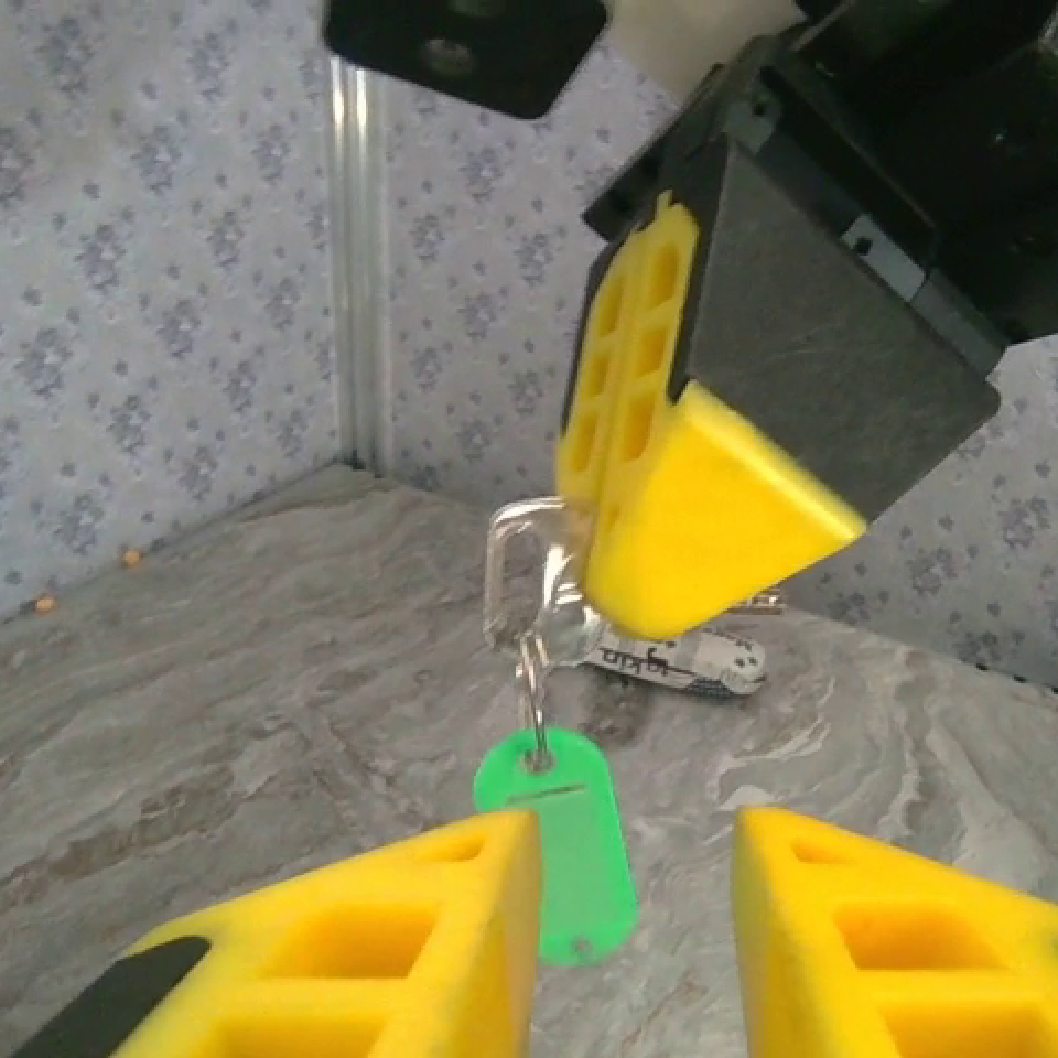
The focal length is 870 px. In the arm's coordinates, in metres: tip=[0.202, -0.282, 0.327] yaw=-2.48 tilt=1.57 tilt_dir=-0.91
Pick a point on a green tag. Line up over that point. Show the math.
Green tag: at (591, 902)
Spot straight below the gripper: below the picture
Offset right in the picture ≈ -0.004 m
Offset up in the picture ≈ 0.023 m
Picture right, in the arm's axes = (cos(yaw), sin(yaw)) = (cos(-2.48), sin(-2.48)) = (-0.789, -0.614)
Picture up, in the arm's axes = (-sin(yaw), cos(yaw)) = (0.614, -0.789)
Move = offset right * picture right + offset up * picture up = -0.004 * (-0.789, -0.614) + 0.023 * (0.614, -0.789) = (0.017, -0.016) m
Target = tip + move = (0.202, -0.282) + (0.017, -0.016) = (0.219, -0.298) m
Length of the move = sqrt(0.017^2 + (-0.016)^2) = 0.023 m
Lined up before the move (within 0.02 m)? 0.023 >= 0.02, so no
